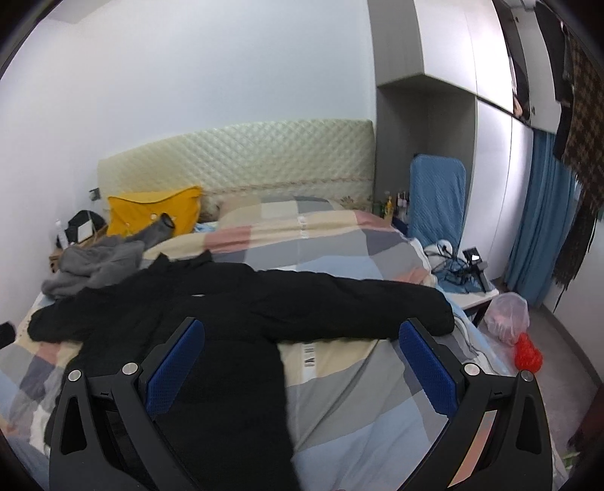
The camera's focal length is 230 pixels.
### What's the depth to the spot at pixel <355, 177>? No need to be exact. Write numbers in words.
Forty-eight inches

### I want to know how far the spot at pixel <291, 367> is from the spot at pixel <270, 113>. No need to be exact. Write numbers in words.
Forty-seven inches

### What distance separates the spot at pixel <330, 332> from the spot at pixel <154, 300>? No need to be exact. Write numbers in words.
Nineteen inches

### Depth of the spot at pixel <330, 332> from the viewer? No need to be exact. Write numbers in words.
Eighteen inches

### The spot at pixel <355, 177> to the spot at pixel <333, 82>, how far? No need to be exact. Write numbers in words.
Twenty-three inches

### Report the depth value at the spot at pixel <154, 300>. No need to be exact. Write numbers in words.
Twenty-one inches

